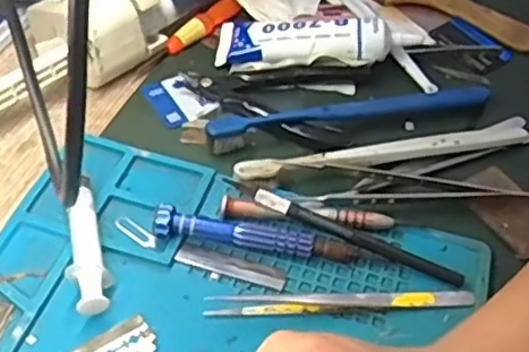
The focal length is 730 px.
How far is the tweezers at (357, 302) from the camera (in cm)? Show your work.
Edge pixels: (205, 307), (475, 299)
True span parallel to the image plane ≈ 13.4 cm
Apparent span = √((475 - 205)² + (307 - 299)²) = 270 px
Distance from the camera = focal length × true span / apparent span = 730 × 13.4 / 270 = 36.2 cm
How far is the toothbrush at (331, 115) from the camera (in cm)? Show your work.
Edge pixels: (205, 128), (491, 95)
True span parallel to the image plane ≈ 17.9 cm
Apparent span = √((491 - 205)² + (128 - 95)²) = 288 px
Distance from the camera = focal length × true span / apparent span = 730 × 17.9 / 288 = 45.4 cm
